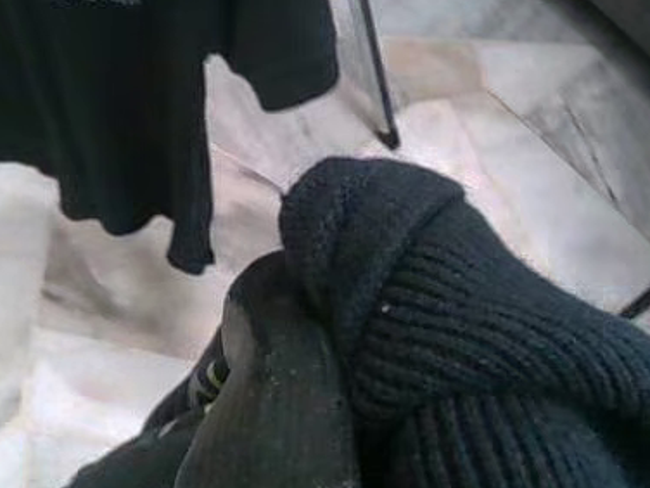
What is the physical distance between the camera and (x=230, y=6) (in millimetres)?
461

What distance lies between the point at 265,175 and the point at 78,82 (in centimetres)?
47.3

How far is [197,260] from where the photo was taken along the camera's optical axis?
0.747m

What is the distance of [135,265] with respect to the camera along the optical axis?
2.977 ft

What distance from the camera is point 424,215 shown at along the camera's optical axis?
77 millimetres

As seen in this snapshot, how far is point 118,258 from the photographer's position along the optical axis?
906 mm

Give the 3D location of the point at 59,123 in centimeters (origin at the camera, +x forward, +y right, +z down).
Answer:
(63.1, -24.4, -10.9)

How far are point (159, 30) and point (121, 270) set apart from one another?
1.512ft

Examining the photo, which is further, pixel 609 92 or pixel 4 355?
pixel 609 92

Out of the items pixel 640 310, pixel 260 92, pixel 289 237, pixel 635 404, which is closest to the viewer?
pixel 635 404

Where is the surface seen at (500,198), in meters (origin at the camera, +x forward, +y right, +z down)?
(1.108, 0.275, -0.070)

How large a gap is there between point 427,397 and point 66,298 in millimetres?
872

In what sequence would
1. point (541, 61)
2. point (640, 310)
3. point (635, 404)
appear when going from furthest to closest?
point (541, 61)
point (640, 310)
point (635, 404)

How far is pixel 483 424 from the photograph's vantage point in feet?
0.199

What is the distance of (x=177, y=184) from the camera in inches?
25.26

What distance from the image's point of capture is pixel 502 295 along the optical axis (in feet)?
0.220

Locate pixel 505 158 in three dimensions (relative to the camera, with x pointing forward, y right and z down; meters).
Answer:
(1.151, 0.294, -0.138)

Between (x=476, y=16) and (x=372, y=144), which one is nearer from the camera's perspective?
(x=372, y=144)

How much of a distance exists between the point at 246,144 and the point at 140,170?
1.214ft

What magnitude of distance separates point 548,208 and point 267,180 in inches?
17.89

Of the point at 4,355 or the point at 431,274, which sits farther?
the point at 4,355

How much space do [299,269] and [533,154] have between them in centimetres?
115.5

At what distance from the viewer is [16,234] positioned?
0.888 metres
